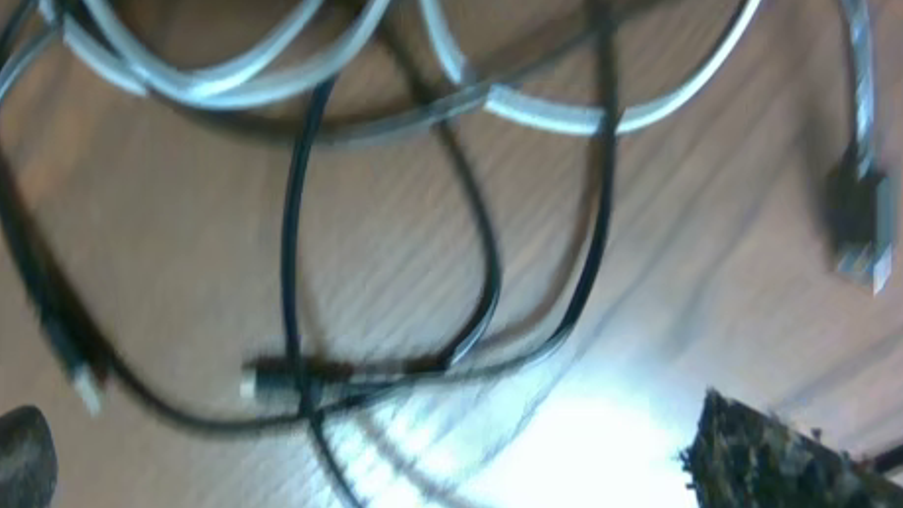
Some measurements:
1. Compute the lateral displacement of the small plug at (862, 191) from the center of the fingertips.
15 centimeters to the right
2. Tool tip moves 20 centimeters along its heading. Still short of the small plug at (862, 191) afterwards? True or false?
False
